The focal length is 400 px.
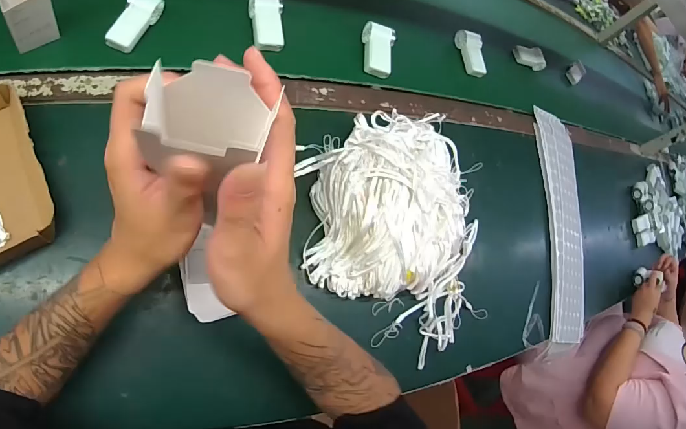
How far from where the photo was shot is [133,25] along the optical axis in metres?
0.422

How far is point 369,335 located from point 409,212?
0.535ft

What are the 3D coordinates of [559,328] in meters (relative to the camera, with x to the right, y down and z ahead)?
(0.424, 0.214, 0.658)

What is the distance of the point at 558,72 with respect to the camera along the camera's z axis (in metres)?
0.947

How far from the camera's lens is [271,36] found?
1.686 ft

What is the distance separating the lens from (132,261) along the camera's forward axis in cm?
22.8

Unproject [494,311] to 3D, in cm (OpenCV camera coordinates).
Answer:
(25.0, 15.5, 60.2)

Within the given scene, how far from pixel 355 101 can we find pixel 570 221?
52.5 cm

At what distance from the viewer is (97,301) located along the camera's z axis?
0.235 metres

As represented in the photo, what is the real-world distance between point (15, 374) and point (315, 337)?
0.821ft

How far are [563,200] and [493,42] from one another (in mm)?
373

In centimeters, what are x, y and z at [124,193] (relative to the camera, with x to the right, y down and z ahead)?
(-12.5, -1.1, 20.6)

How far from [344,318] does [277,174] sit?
31.2 cm

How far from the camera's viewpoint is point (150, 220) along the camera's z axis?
208mm

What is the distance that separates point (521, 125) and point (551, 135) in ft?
0.308

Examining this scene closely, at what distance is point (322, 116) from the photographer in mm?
533

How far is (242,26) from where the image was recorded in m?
0.520

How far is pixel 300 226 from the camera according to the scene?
1.587ft
